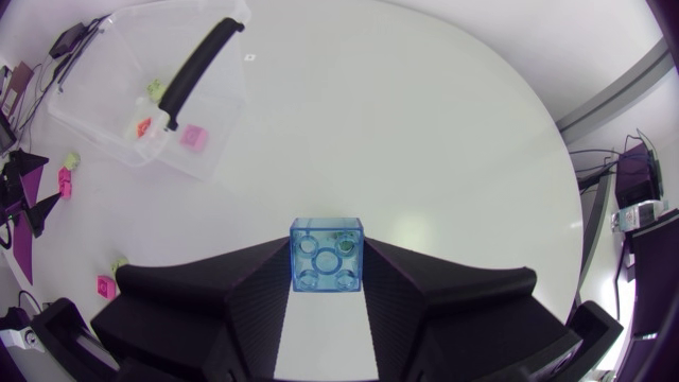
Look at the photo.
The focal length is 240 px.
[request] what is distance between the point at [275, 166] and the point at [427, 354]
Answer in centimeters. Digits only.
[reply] 30.8
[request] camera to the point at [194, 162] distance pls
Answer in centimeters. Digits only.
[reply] 31.4
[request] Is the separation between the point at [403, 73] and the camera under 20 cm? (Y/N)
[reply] N
